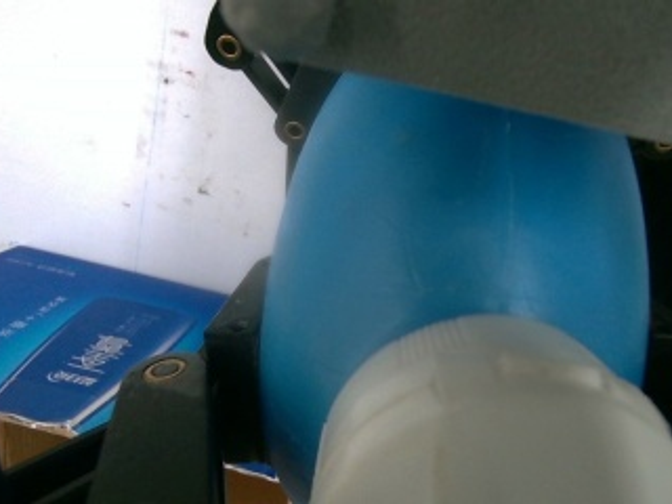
| viewer distance to the point at x=297, y=322 | 0.082m |
| the point at x=72, y=45 range from camera | 0.315m |
| d_depth(the point at x=223, y=116, the point at x=343, y=158) | 0.243m |
